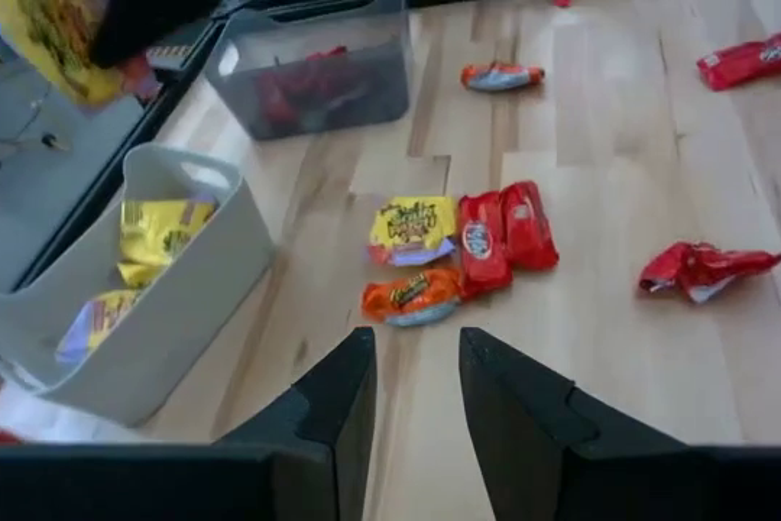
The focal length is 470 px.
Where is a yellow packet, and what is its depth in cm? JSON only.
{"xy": [411, 232], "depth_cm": 35.6}
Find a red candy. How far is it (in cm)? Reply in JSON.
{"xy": [697, 268], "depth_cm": 27.9}
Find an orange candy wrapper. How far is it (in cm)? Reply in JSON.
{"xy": [415, 301], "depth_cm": 31.5}
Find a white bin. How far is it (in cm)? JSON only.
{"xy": [10, 326], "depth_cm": 34.5}
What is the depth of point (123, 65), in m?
0.255
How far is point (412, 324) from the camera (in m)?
0.321
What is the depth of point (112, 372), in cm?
28.5
